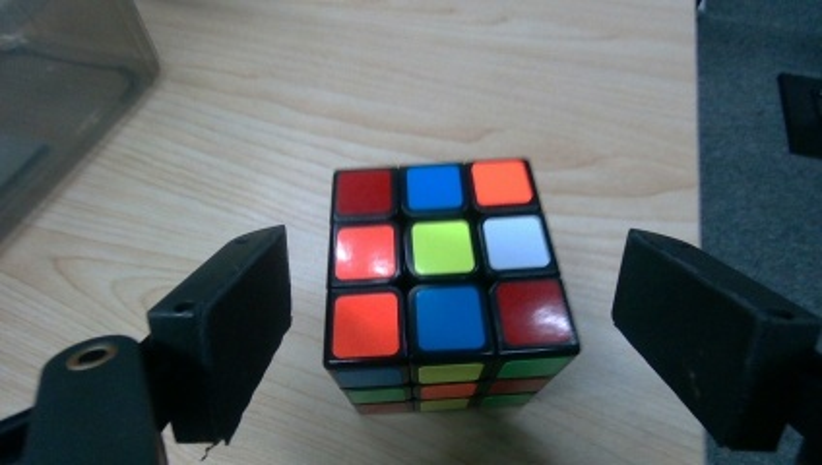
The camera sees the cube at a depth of 3.6 inches.
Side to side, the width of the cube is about 2.1 inches.
